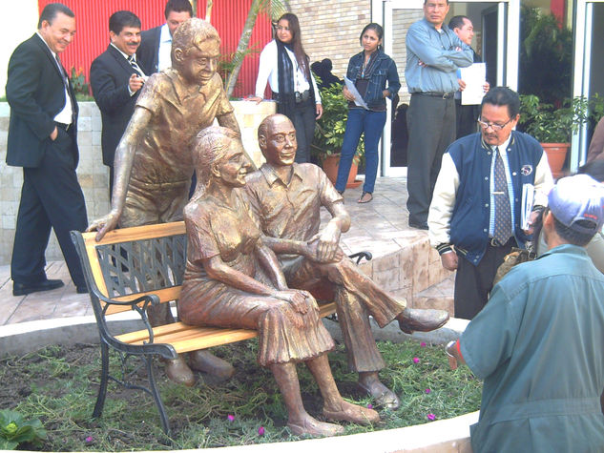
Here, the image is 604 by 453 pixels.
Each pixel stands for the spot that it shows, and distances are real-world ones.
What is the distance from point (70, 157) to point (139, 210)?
198cm

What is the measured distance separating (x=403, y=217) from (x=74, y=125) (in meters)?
3.50

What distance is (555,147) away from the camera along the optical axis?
10.8m

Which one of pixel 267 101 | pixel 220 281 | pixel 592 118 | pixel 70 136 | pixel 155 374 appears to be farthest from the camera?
pixel 592 118

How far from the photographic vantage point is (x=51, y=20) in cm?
579

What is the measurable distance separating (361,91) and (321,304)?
496 centimetres

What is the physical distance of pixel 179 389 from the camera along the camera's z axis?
4.06m

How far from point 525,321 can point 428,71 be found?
511 centimetres

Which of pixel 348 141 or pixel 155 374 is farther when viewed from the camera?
pixel 348 141

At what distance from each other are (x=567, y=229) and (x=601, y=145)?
11.4 ft

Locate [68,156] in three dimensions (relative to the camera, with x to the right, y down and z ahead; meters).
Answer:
(-1.85, -0.55, 6.14)

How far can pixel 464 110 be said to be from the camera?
8.59 m

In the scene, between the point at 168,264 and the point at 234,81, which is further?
the point at 234,81

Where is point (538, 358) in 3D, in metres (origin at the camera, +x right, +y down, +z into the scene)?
(0.80, 0.45, 2.64)

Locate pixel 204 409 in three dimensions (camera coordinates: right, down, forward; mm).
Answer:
(-483, 909, 3848)

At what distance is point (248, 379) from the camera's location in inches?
172

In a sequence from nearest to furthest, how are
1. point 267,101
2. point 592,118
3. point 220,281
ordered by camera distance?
point 220,281, point 267,101, point 592,118

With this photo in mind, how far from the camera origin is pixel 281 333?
11.6ft

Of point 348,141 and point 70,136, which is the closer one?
point 70,136

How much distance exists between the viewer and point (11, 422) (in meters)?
3.42

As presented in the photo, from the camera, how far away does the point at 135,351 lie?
359cm

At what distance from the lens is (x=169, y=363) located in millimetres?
4207

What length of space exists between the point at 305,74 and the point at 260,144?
450cm
